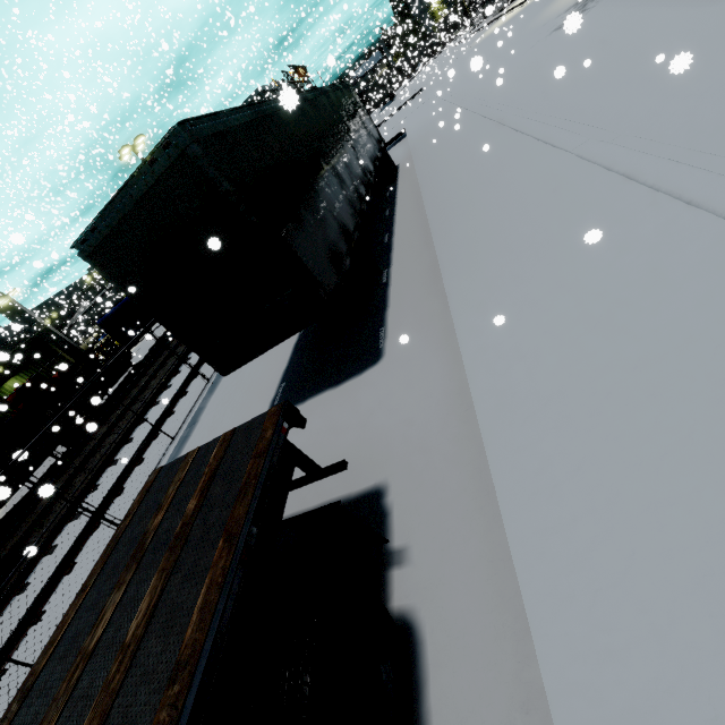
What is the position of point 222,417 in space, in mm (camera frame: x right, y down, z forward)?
(-3308, 1299, 8570)

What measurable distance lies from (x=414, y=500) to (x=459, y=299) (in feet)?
8.61

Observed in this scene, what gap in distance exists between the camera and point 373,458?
444 centimetres

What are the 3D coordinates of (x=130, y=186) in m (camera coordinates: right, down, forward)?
(-2.92, -2.22, 4.56)

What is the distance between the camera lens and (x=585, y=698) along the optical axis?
172cm

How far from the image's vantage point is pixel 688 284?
291cm

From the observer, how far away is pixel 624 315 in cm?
307

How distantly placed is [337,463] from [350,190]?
281 inches

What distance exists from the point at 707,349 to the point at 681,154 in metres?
3.47

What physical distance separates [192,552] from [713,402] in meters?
3.52

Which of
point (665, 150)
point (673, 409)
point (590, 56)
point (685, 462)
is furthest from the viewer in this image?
point (590, 56)

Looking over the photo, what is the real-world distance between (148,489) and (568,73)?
13.8 metres

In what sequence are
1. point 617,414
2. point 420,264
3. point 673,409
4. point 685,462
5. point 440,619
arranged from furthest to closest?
1. point 420,264
2. point 440,619
3. point 617,414
4. point 673,409
5. point 685,462

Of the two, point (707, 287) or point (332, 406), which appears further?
point (332, 406)

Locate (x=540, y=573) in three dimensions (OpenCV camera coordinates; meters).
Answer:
(1.07, 1.27, 2.17)

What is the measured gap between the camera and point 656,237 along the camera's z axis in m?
3.47

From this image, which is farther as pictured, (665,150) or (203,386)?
(203,386)

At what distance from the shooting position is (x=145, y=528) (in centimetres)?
321

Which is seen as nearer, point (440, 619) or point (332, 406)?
point (440, 619)

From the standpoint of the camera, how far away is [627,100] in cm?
660

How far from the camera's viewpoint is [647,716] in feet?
5.15

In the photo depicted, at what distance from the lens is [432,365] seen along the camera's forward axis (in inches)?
197

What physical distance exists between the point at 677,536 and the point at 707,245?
8.33 ft
